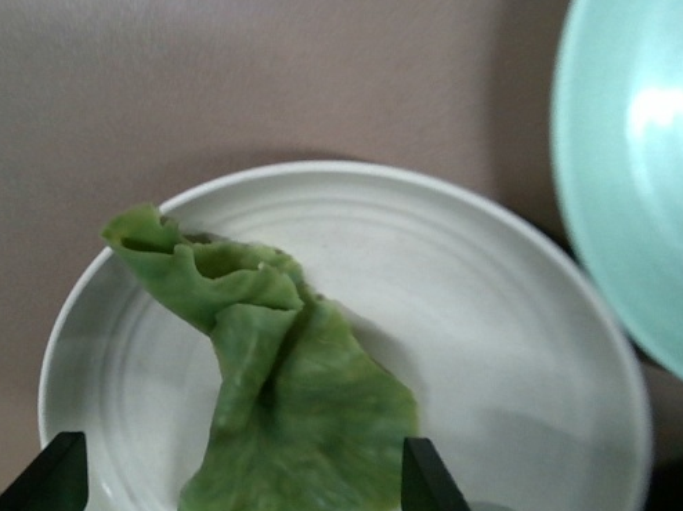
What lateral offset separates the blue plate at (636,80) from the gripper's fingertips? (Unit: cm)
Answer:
Right 10.7 cm.
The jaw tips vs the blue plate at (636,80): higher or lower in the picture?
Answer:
Lower.
